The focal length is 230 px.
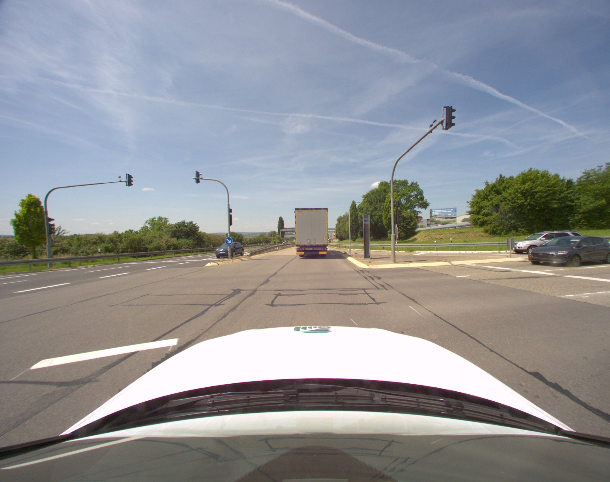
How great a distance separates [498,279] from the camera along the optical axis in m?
8.25

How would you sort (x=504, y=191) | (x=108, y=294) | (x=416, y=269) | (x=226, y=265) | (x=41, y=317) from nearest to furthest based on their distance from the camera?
(x=41, y=317) < (x=108, y=294) < (x=416, y=269) < (x=226, y=265) < (x=504, y=191)

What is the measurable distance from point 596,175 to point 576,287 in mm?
38706

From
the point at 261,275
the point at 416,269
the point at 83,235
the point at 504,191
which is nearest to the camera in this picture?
the point at 261,275

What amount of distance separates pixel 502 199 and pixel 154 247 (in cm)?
5222

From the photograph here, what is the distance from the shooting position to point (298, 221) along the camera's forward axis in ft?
57.3

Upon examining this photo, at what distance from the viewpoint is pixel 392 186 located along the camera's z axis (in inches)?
521

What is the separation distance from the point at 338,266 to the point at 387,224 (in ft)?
79.5

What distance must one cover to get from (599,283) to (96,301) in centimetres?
1474

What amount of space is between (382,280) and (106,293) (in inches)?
352

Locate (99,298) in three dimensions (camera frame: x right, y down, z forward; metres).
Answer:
(-5.84, 1.60, 6.36)

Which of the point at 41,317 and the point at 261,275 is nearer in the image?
the point at 41,317

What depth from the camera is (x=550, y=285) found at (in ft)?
23.5

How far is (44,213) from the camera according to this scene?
768 inches

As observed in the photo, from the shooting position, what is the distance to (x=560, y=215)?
31570mm

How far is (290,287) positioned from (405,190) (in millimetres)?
45069

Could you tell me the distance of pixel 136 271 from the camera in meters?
13.4

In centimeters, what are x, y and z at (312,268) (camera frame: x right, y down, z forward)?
(18, 150, 1203)

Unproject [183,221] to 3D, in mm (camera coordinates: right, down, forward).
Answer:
(-21262, -2988, 38561)

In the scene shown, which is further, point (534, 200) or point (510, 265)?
point (534, 200)

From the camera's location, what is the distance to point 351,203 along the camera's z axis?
178 feet

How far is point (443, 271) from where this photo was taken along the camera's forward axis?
1057cm

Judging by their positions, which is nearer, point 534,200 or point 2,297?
point 2,297
